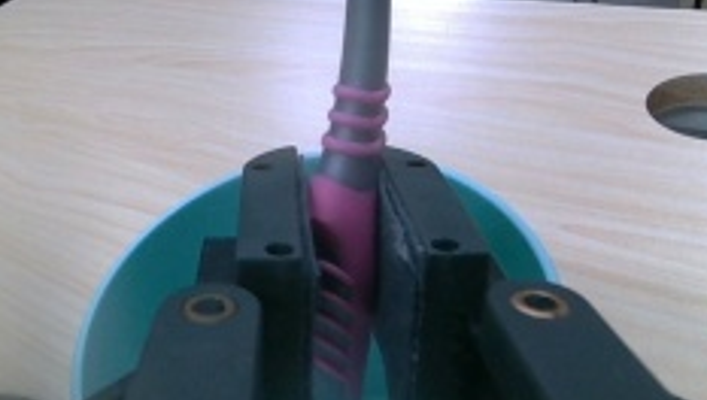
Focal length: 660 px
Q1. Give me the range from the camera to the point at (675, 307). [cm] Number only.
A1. 22.9

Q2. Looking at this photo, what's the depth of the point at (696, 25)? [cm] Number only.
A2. 35.0

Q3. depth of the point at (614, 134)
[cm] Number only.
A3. 29.8

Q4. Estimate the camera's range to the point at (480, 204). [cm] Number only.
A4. 11.6

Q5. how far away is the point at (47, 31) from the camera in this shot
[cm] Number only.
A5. 49.1

